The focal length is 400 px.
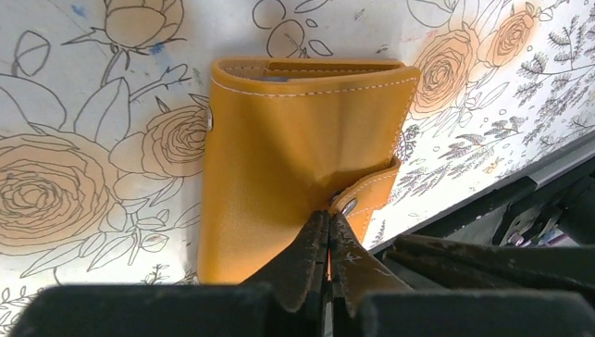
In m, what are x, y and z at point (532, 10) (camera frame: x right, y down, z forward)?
(0.104, -0.070, 0.166)

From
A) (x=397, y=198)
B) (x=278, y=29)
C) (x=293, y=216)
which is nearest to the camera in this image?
(x=278, y=29)

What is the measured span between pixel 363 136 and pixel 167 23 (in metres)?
0.07

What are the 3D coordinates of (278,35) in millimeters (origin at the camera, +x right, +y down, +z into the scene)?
(-5, -39, 116)

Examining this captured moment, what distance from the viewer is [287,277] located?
0.09 meters

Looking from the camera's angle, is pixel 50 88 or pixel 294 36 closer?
pixel 50 88

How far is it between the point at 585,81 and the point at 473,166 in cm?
9.5

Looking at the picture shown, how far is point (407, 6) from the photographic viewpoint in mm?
132

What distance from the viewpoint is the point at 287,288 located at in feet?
0.26

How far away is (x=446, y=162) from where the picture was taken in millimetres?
211

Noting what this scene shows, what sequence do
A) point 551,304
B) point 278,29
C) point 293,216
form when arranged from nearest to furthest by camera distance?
point 551,304 < point 278,29 < point 293,216

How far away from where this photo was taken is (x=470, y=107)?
19.0cm

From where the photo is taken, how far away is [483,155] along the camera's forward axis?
0.748 feet

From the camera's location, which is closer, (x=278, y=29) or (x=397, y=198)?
(x=278, y=29)

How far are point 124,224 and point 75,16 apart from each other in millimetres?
66

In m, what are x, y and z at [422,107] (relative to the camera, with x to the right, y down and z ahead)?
(0.055, -0.027, 0.171)

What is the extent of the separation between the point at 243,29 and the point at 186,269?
0.10 metres

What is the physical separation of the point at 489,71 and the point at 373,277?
0.14 metres

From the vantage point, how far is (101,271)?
140mm

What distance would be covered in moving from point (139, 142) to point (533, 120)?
226 millimetres

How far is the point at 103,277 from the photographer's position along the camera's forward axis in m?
0.14

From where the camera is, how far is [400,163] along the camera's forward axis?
0.518 feet

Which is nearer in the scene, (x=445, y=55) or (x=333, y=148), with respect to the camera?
(x=333, y=148)
